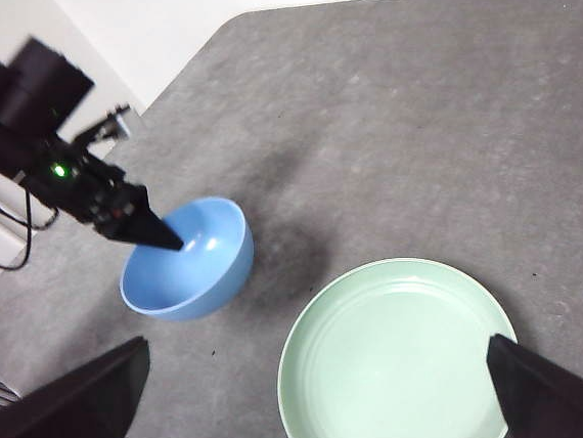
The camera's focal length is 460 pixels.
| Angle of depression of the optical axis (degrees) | 43 degrees |
